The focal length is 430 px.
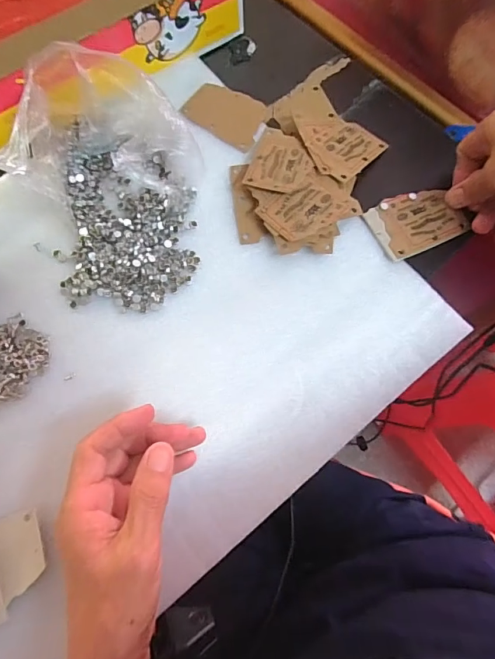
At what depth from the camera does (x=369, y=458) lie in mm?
1041

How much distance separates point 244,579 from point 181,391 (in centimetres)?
21.8

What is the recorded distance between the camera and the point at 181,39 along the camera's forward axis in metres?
0.41

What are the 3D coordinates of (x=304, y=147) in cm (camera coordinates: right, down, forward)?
(5.1, -16.3, 38.4)

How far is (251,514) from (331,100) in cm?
38.8

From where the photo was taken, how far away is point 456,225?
0.38m

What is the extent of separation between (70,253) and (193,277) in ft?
0.36

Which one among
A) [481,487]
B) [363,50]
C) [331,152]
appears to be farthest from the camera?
[481,487]

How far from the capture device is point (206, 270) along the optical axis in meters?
0.36

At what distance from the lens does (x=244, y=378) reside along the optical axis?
34.1cm

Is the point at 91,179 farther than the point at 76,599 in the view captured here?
Yes

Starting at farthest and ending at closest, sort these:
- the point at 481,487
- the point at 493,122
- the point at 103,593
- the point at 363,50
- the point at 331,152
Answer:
the point at 481,487 → the point at 363,50 → the point at 331,152 → the point at 493,122 → the point at 103,593

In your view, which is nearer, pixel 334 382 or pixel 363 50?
pixel 334 382

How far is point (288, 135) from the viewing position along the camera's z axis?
1.320 feet

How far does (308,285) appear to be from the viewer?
1.167 ft

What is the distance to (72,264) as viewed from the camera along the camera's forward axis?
364mm

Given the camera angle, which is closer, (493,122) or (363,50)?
(493,122)

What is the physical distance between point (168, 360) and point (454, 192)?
28.6cm

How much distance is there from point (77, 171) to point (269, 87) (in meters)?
0.21

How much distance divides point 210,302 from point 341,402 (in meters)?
0.13

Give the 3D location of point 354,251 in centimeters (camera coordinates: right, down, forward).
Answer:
(9.1, -6.6, 36.2)

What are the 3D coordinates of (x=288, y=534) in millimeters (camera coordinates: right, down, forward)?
(43, 213, 444)

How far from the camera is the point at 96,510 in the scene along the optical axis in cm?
24.9
